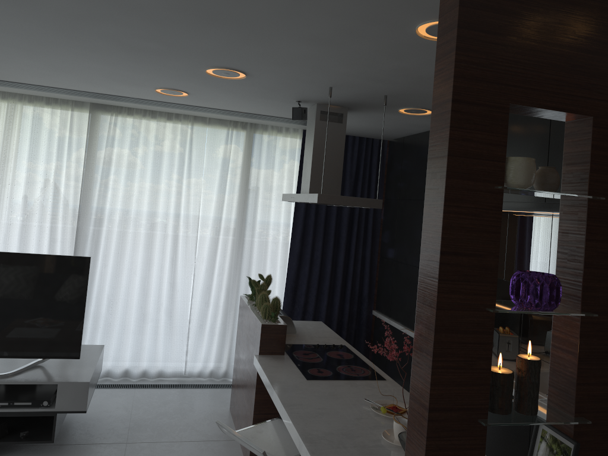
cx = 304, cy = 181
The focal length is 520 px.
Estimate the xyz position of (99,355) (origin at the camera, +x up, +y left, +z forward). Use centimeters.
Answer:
(-133, 156, 400)

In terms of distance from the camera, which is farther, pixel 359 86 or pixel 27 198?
pixel 27 198

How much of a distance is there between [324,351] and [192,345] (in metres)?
1.90

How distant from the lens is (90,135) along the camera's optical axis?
193 inches

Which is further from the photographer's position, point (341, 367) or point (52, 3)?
point (341, 367)

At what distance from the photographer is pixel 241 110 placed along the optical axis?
14.9ft

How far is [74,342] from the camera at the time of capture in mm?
3606

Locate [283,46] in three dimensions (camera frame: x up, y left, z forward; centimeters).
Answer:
(67, 10, 261)

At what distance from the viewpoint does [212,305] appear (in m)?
5.18

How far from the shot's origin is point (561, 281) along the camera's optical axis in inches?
61.0

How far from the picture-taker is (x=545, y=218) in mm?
3849

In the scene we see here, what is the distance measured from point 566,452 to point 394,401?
4.73 feet

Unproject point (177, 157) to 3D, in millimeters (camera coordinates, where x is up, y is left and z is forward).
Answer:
(230, 1240, 5128)

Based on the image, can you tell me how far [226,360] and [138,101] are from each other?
8.63 ft

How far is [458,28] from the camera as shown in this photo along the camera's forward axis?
139cm

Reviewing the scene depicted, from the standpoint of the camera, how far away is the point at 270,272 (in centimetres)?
533

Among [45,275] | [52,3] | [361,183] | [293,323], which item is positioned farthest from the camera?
[361,183]

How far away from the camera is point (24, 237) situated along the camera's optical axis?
15.5 ft

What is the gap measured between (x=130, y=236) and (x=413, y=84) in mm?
3163

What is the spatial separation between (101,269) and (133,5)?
10.9ft

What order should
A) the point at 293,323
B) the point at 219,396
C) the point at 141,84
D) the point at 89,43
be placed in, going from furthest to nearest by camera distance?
1. the point at 219,396
2. the point at 293,323
3. the point at 141,84
4. the point at 89,43

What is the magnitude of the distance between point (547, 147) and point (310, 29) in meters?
1.77

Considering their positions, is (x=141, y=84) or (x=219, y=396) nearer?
(x=141, y=84)
